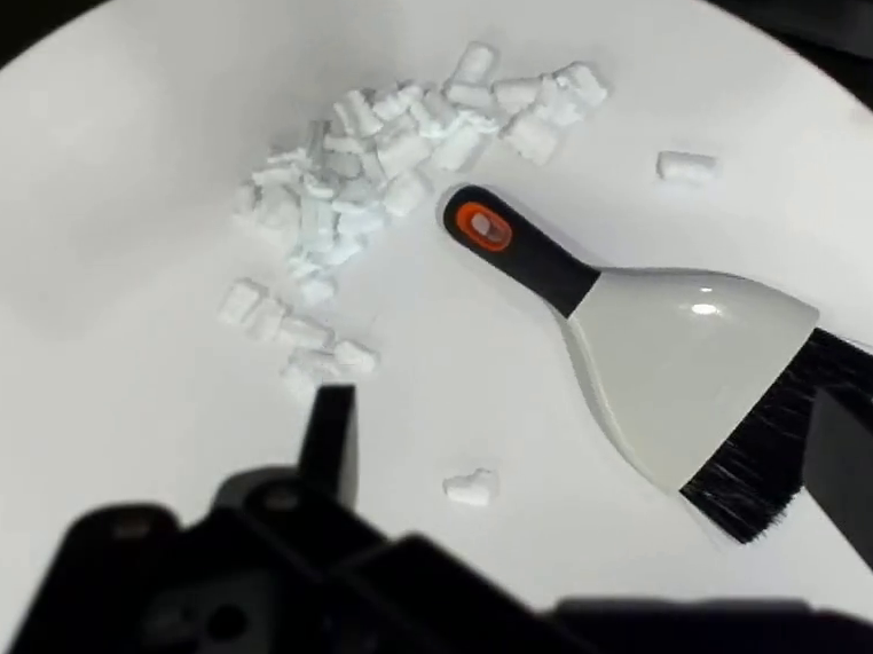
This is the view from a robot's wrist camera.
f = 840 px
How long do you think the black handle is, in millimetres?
About 103 mm.
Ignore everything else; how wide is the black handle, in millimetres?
About 34 mm.
